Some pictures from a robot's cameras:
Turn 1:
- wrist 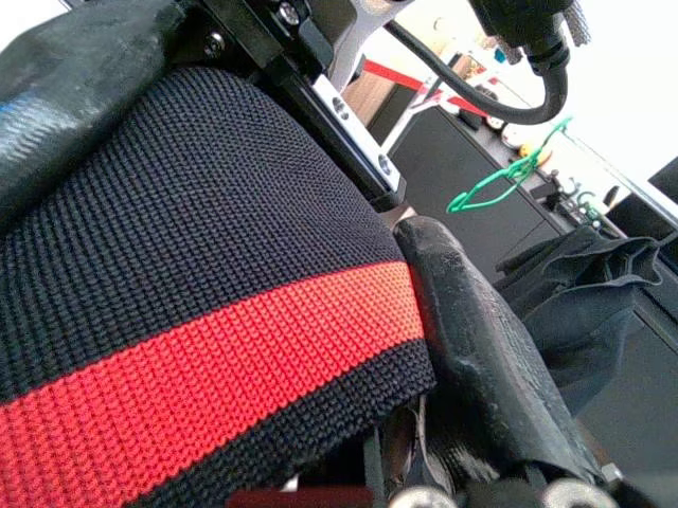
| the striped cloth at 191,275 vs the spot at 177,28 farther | the spot at 177,28 |
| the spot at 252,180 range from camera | 6.7 cm |
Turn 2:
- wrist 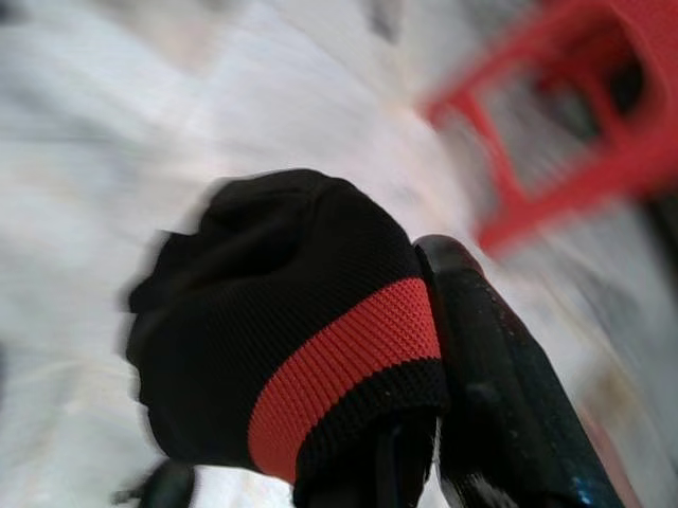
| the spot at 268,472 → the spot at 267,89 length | 78.9 cm |
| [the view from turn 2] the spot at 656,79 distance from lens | 51.1 cm |
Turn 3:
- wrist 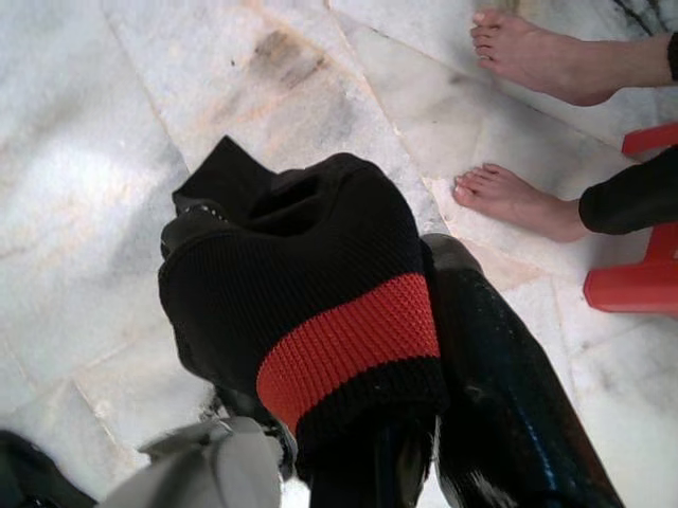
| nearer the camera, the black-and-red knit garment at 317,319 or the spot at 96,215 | the black-and-red knit garment at 317,319 |
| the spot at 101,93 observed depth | 60.9 cm |
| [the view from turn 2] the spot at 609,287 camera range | 91.8 cm |
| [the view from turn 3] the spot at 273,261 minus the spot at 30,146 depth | -51.3 cm |
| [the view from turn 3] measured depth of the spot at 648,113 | 86.5 cm |
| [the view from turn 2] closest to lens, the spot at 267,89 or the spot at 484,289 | the spot at 484,289 |
